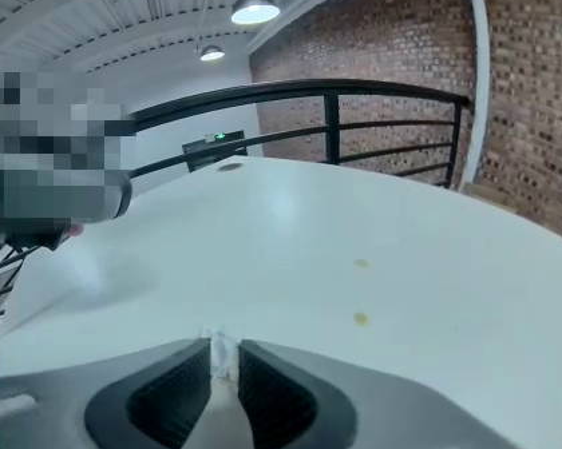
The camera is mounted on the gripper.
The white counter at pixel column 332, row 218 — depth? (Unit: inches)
9.4
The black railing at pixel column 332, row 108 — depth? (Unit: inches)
37.1
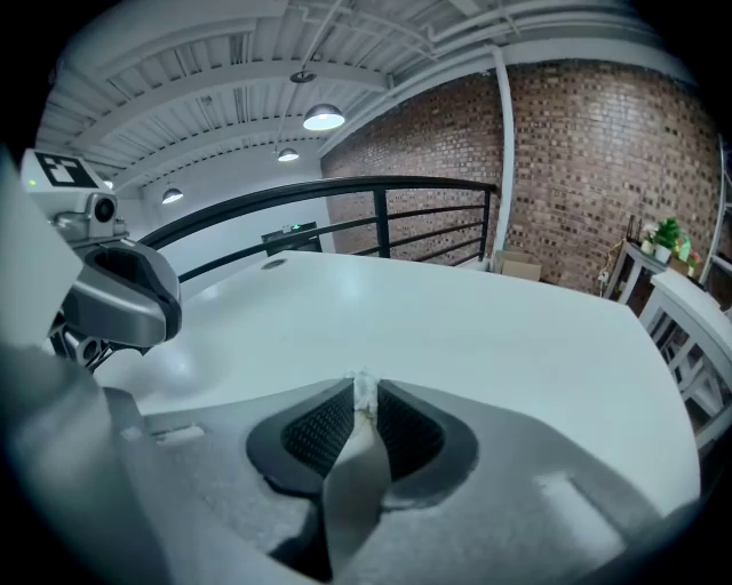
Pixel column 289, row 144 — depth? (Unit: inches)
141.1
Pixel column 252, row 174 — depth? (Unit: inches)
134.6
